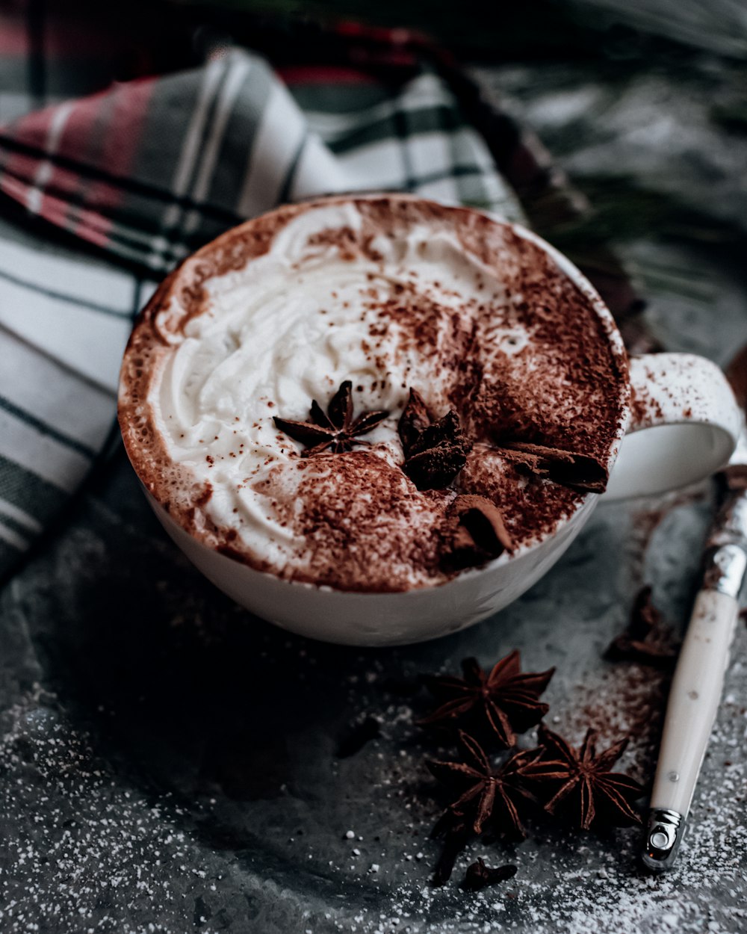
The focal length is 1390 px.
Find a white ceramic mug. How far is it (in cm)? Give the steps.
Position in the image: (642, 463)
Opposite edges: (277, 622), (730, 393)
Size in the image = sqrt((730 - 277)**2 + (622 - 393)**2) = 508 px
Actual size ~ 10.6 cm
Distance = focal length * actual size / size in the image = 1390 * 10.6 / 508 = 29.0 cm
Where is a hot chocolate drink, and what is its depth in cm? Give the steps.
Position in the image: (373, 393)
Opposite edges: (119, 397), (627, 389)
Size in the image = sqrt((627 - 119)**2 + (397 - 389)**2) = 508 px
Actual size ~ 10.7 cm
Distance = focal length * actual size / size in the image = 1390 * 10.7 / 508 = 29.3 cm
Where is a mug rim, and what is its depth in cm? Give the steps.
Position in the image: (387, 195)
Opposite edges: (125, 363), (630, 385)
Size in the image = sqrt((630 - 125)**2 + (385 - 363)**2) = 505 px
Actual size ~ 11.1 cm
Distance = focal length * actual size / size in the image = 1390 * 11.1 / 505 = 30.6 cm
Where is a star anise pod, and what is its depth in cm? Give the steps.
Position in the image: (491, 698)
Opposite edges: (437, 698), (538, 697)
Size in the image = sqrt((538 - 437)**2 + (698 - 697)**2) = 101 px
Actual size ~ 2.2 cm
Distance = focal length * actual size / size in the image = 1390 * 2.2 / 101 = 30.3 cm
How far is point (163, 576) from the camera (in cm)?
32.8
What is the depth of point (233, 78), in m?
0.367
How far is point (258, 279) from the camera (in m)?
0.311
